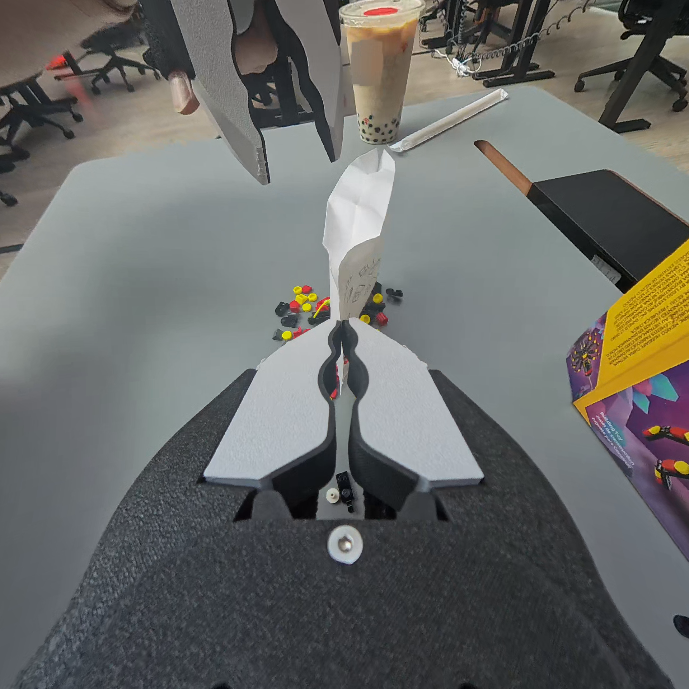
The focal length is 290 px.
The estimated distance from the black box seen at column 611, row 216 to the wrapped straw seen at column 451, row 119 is 0.259 metres.
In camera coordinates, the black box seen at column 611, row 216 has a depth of 0.292 metres.
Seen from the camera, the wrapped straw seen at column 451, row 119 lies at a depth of 0.417 metres.
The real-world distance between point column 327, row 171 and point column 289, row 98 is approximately 1.268 metres.
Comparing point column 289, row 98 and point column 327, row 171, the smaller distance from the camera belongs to point column 327, row 171.
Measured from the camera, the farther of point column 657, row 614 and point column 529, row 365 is point column 529, row 365.
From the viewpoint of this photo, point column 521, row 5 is 2.141 metres away.
